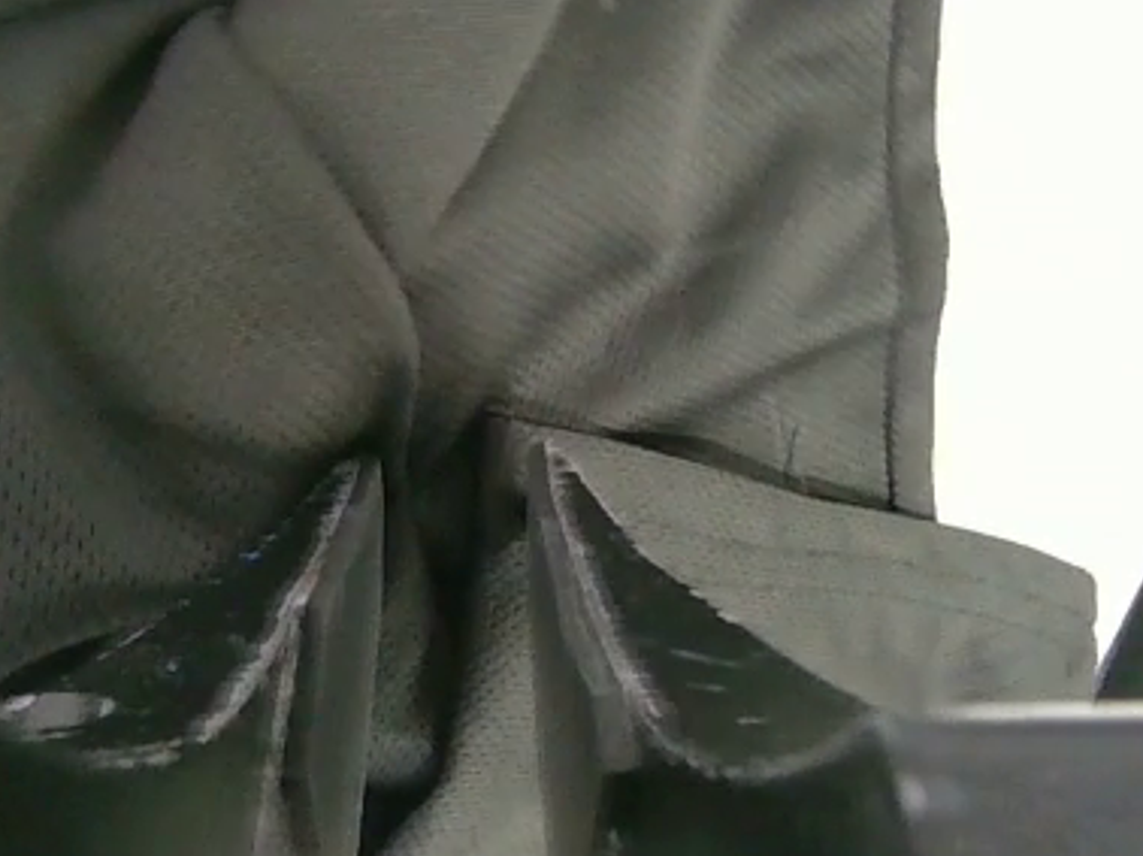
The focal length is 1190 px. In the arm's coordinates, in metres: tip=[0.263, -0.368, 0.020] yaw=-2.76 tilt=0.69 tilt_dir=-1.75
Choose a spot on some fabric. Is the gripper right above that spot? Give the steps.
Fabric: at (246, 40)
Where the gripper would land: (448, 479)
Offset right in the picture ≈ -0.023 m
Offset up in the picture ≈ 0.055 m
Picture right, in the arm's axes = (cos(yaw), sin(yaw)) = (cos(-2.76), sin(-2.76)) = (-0.928, -0.372)
Picture up, in the arm's axes = (-sin(yaw), cos(yaw)) = (0.372, -0.928)
Move = offset right · picture right + offset up · picture up = -0.023 · (-0.928, -0.372) + 0.055 · (0.372, -0.928) = (0.042, -0.042) m
Goal = tip + move = (0.263, -0.368) + (0.042, -0.042) = (0.305, -0.410) m
Distance to move = √(0.042² + (-0.042)²) = 0.059 m
Lined up (within 0.02 m)? 0.059 ≥ 0.02, so no
